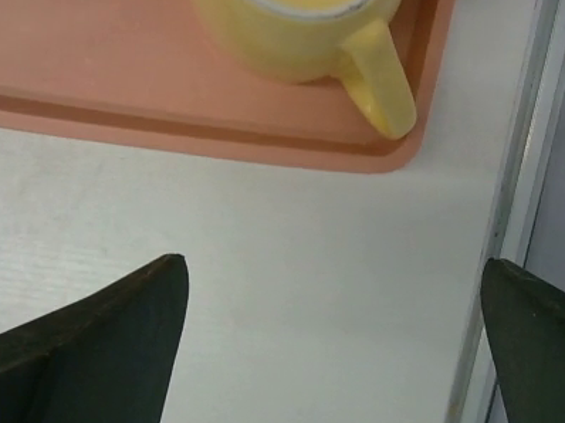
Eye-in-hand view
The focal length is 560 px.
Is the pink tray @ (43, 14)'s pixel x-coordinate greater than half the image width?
No
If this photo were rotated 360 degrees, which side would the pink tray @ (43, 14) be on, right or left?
Left
